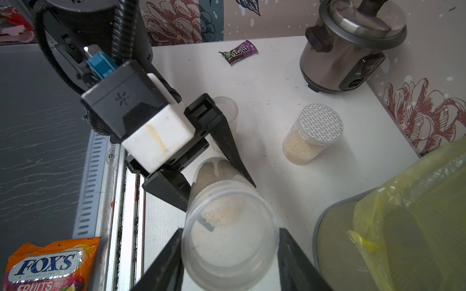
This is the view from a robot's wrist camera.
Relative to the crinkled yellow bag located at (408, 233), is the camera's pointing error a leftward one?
yes

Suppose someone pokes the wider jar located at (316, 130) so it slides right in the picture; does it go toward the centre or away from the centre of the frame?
away from the centre

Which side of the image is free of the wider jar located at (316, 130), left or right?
left

